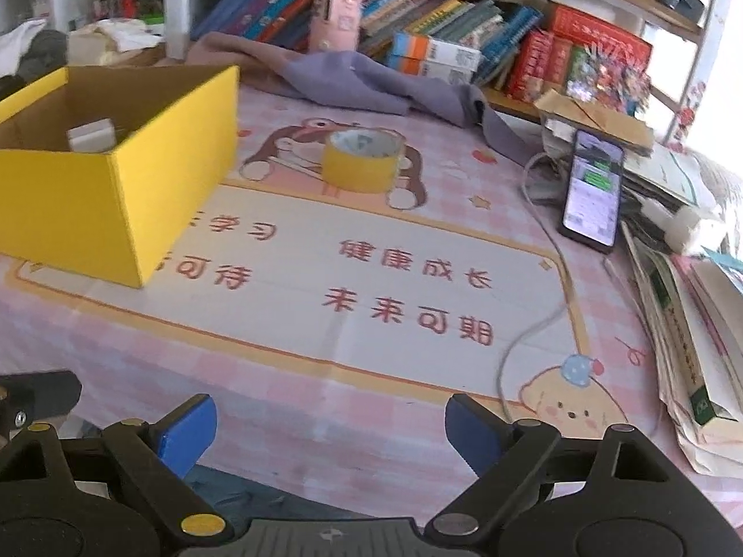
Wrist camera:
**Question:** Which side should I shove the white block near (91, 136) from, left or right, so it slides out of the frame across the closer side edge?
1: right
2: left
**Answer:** 1: right

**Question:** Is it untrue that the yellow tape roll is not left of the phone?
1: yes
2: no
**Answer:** 1: yes

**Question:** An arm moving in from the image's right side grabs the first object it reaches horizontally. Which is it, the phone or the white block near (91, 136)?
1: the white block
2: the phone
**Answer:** 2: the phone

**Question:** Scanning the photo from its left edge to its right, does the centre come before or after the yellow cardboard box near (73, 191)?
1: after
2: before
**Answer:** 1: after

